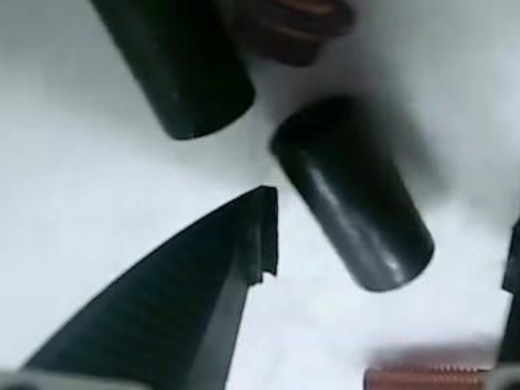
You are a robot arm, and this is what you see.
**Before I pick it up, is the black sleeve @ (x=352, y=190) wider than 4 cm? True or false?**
False.

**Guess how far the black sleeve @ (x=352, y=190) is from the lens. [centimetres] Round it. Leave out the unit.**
11

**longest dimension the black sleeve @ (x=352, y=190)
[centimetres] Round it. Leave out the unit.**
4

